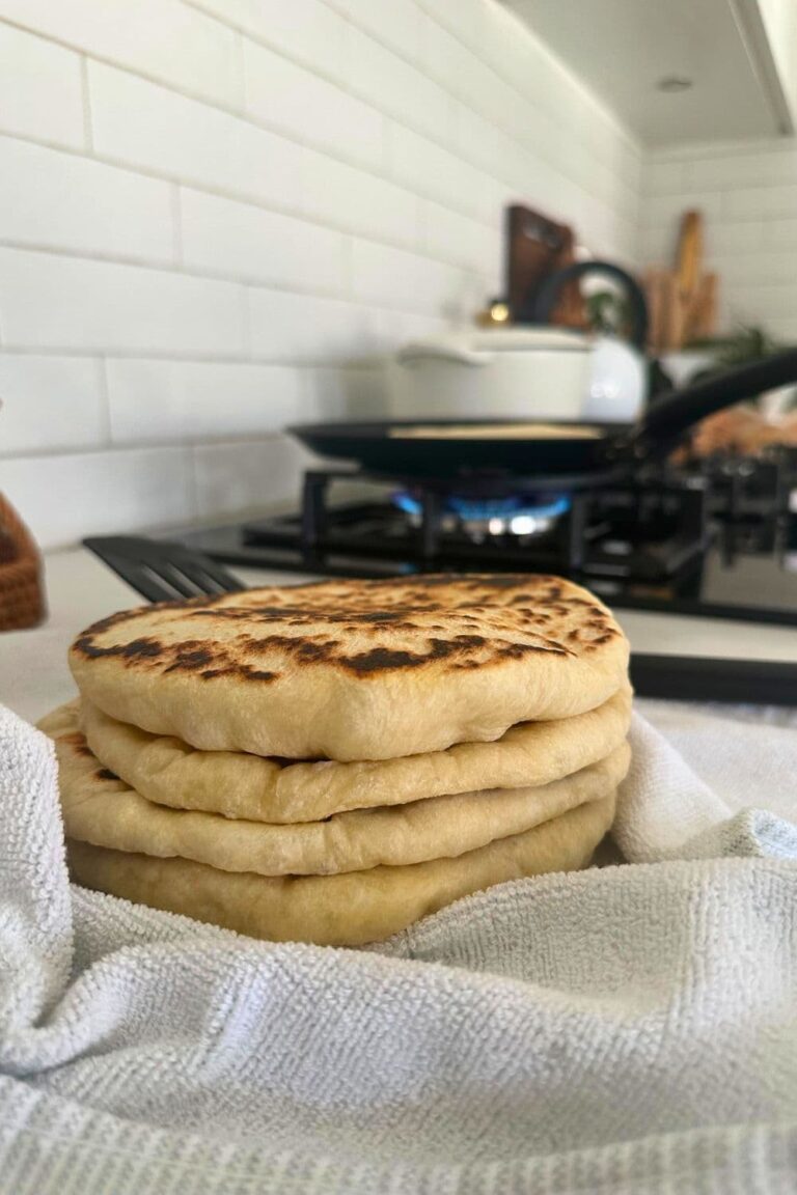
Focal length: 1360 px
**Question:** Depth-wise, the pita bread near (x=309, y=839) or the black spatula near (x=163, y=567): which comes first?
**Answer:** the pita bread

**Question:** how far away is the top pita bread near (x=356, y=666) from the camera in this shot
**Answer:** 42 centimetres

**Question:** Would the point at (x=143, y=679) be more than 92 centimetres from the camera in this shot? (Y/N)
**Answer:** N

